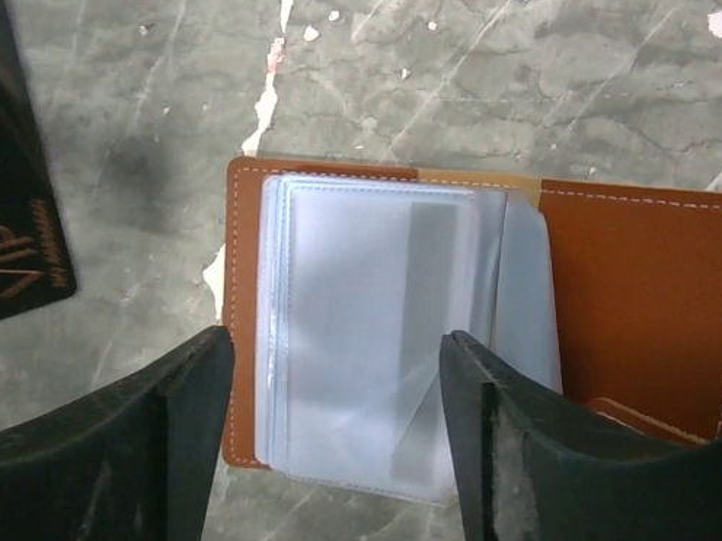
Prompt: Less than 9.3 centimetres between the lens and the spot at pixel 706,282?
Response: No.

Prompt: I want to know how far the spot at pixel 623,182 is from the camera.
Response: 16.1 centimetres.

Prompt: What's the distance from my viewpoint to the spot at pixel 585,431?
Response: 7.8 centimetres.

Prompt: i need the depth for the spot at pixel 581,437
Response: 7.4 centimetres.

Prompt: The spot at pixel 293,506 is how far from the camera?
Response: 19.9 centimetres.

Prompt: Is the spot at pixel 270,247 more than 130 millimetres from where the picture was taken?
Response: Yes.

